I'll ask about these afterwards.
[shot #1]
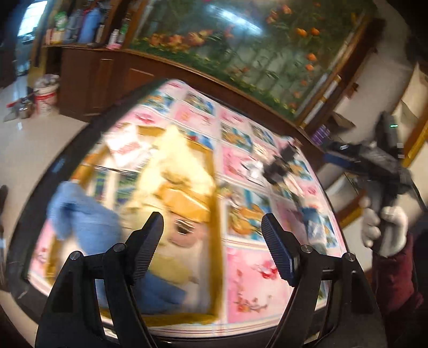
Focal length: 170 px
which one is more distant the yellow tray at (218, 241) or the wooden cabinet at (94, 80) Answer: wooden cabinet
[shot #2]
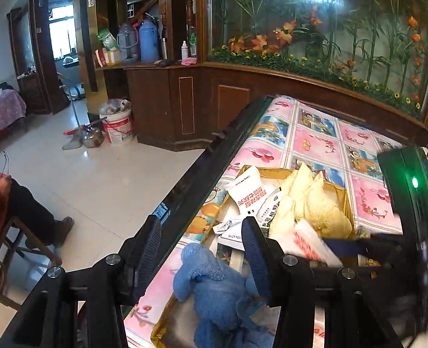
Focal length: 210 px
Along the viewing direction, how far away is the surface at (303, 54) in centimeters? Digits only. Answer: 112.2
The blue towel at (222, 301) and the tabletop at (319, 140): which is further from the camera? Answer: tabletop
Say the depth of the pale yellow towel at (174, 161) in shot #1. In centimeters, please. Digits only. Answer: 25.3
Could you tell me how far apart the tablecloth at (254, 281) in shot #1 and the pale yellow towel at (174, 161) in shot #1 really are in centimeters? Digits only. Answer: 23.3
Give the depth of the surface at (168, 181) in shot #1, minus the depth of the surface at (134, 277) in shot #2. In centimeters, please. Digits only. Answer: 15.7
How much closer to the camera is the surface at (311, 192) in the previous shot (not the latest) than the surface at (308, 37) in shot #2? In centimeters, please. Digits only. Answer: 48.8
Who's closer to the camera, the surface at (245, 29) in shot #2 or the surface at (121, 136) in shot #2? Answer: surface at (245, 29) in shot #2
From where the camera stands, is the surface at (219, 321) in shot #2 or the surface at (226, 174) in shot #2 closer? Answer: surface at (219, 321) in shot #2
